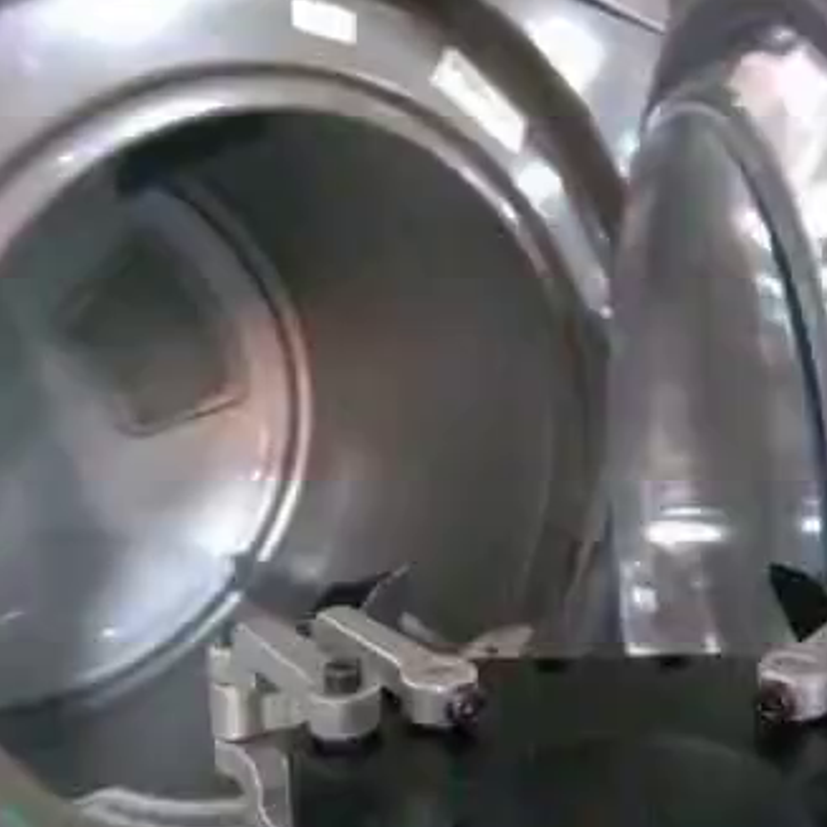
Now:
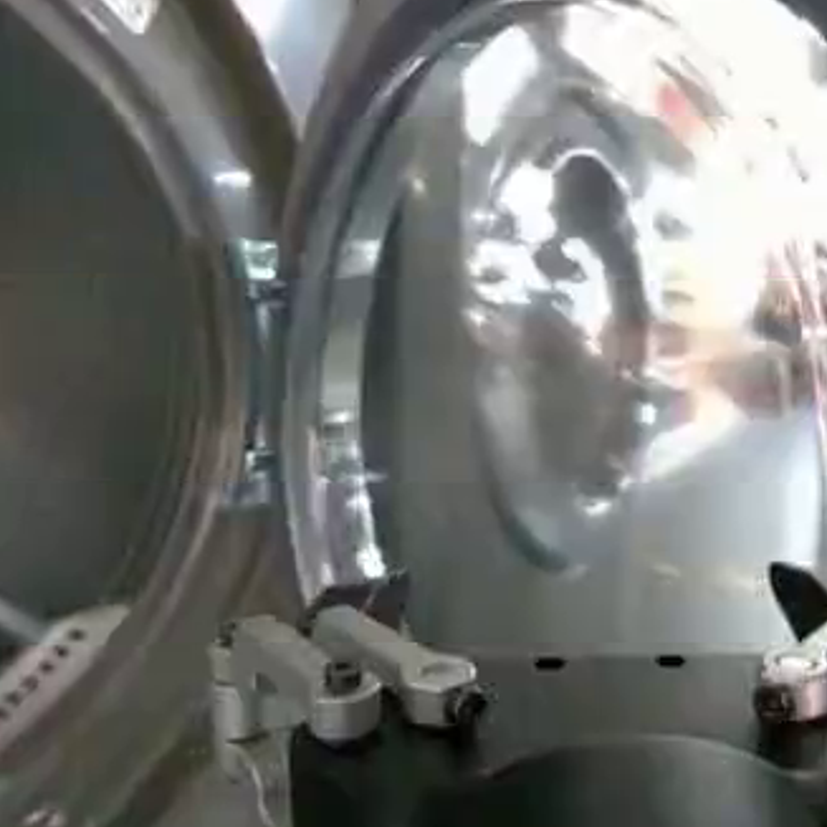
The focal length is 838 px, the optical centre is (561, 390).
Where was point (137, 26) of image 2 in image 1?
[515, 146]
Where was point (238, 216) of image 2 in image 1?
[600, 291]
